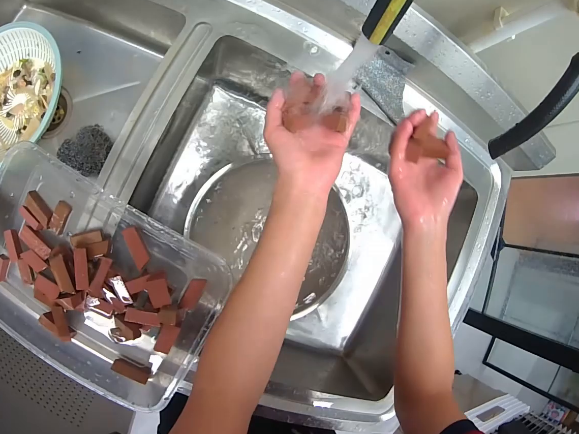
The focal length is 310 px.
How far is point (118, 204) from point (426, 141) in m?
0.359

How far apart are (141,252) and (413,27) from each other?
0.436 meters

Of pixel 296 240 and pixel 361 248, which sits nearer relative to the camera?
pixel 296 240

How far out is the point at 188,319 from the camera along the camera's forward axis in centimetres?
35.1

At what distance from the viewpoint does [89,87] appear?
488 millimetres

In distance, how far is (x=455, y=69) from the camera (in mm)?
348

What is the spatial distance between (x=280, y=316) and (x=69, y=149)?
0.479 m

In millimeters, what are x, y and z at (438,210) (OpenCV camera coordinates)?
(153, -4, 296)

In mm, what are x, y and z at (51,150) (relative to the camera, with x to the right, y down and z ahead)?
(-454, -117, 459)

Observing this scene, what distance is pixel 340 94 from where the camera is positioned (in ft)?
0.894

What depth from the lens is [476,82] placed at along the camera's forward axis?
0.353 meters

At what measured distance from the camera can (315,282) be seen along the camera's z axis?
532mm

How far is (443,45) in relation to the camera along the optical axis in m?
0.328

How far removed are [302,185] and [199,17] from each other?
27.4cm

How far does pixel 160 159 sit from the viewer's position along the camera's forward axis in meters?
0.540

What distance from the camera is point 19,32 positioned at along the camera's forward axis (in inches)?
13.82

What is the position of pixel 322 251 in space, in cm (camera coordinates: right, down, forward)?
(5.7, 5.8, 52.7)

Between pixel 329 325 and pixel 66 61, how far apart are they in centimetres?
79.9

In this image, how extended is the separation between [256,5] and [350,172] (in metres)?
0.369
